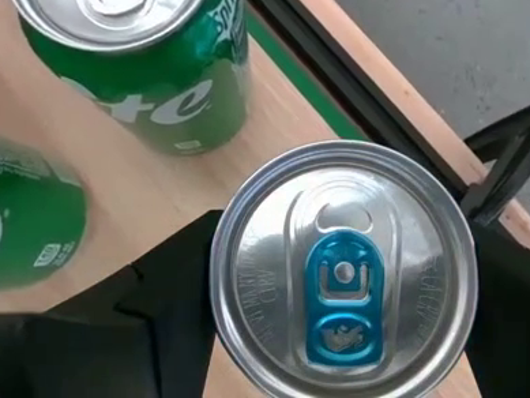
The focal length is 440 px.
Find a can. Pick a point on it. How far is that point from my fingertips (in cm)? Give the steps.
Where the fingertips would meet: pixel (334, 230), depth ~ 10.9 cm
Can: pixel (345, 259), depth ~ 7.7 cm
Ahead = object depth - fingertip depth = 7.7 - 10.9 = -3.2 cm
Right of the fingertips ~ -0.1 cm
Down from the fingertips ~ 0.0 cm
Total distance = sqrt(ahead**2 + right**2 + down**2) = sqrt((-3.2)**2 + (-0.1)**2 + 0.0**2) = 3.2 cm
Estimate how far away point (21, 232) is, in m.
0.157
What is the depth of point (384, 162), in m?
0.081
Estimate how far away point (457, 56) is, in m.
1.170
